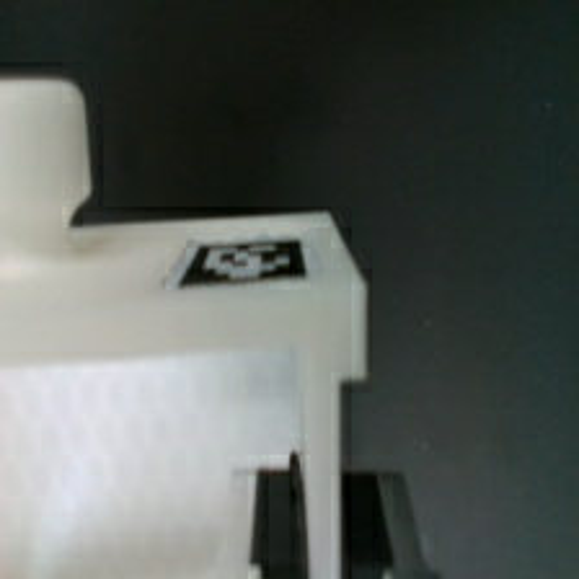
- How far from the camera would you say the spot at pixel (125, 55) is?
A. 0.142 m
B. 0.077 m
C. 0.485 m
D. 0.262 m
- A.
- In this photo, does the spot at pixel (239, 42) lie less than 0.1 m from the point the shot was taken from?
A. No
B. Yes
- A.
